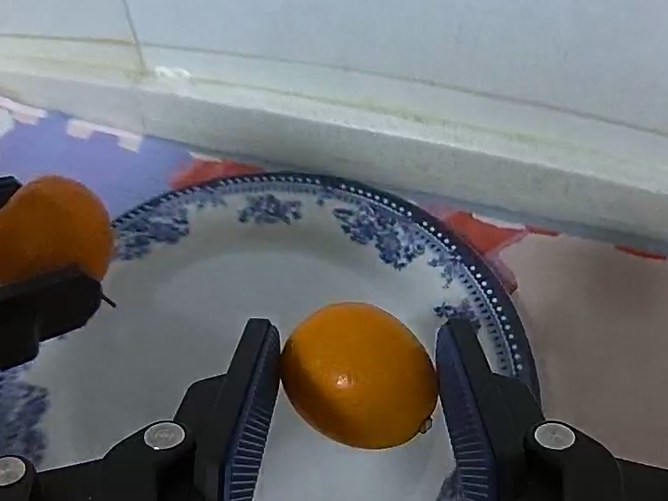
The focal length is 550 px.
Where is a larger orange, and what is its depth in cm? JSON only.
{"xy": [357, 374], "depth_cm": 10.5}
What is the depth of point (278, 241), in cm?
24.4
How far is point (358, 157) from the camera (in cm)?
25.3
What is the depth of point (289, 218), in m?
0.250
